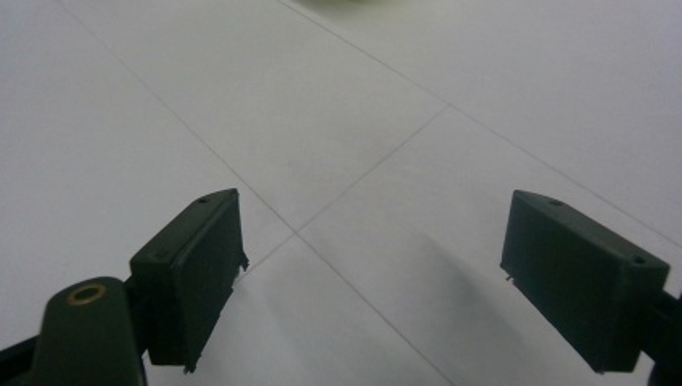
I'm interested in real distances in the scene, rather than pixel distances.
The straight-line distance between point (597, 217) and point (681, 140) is 7 centimeters.
From the camera's viewpoint, the closer of point (597, 217) and point (393, 47) is point (597, 217).
The range from the camera to point (246, 237) is 12 centimeters.
The distance from the camera to point (254, 344) is 10 centimeters.
From point (153, 95) to point (393, 47) it is 12 centimeters.
